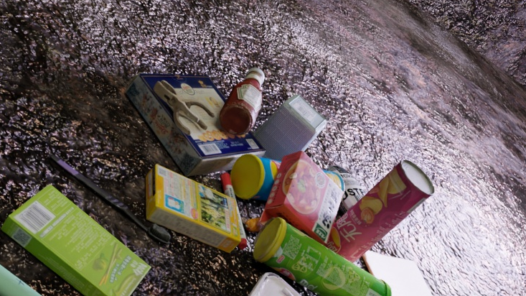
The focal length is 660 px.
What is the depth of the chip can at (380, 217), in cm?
102.0
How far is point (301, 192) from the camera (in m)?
0.99
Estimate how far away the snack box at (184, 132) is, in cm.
107.1
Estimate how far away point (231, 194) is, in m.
0.99
